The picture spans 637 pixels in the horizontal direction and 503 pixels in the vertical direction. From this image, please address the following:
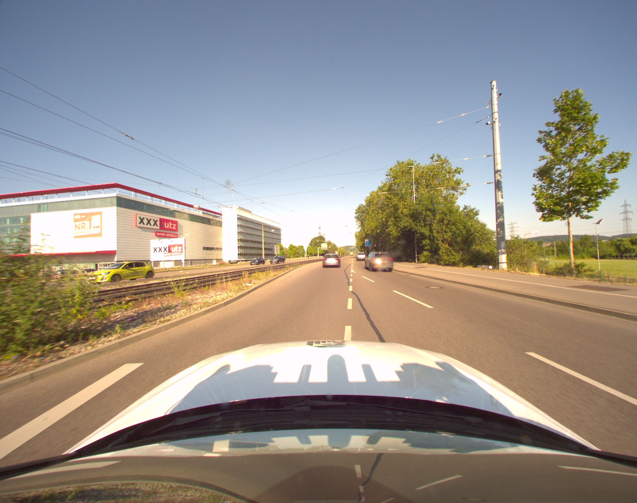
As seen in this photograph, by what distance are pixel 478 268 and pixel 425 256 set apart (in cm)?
949

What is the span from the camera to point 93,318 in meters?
4.19

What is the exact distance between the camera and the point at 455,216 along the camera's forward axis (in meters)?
25.7

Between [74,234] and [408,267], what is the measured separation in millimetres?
106049

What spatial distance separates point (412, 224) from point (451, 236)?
601 cm

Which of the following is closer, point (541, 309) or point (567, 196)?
point (541, 309)

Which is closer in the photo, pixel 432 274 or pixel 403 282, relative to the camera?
pixel 403 282

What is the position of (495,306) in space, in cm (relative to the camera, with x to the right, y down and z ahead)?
(471, 153, 653)

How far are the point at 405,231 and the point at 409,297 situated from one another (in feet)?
83.3

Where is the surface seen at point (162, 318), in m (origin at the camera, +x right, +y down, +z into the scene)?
(-3.42, 1.44, 5.08)

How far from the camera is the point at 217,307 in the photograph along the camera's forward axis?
252 inches

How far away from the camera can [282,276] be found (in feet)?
50.6

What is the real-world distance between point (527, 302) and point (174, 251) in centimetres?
5352

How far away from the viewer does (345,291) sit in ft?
30.8

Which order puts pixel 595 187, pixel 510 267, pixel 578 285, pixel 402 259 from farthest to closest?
1. pixel 402 259
2. pixel 510 267
3. pixel 595 187
4. pixel 578 285

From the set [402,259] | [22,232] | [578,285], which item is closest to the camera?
[22,232]

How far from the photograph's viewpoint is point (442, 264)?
2180cm

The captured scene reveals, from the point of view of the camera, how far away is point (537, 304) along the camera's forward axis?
674 cm

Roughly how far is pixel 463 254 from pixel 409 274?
6.75 metres

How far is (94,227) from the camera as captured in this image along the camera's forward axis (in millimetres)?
76600

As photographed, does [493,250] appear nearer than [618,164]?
No

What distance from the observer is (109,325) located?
4.75 m

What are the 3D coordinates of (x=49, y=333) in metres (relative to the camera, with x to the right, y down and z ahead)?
(-4.23, 1.27, 3.69)
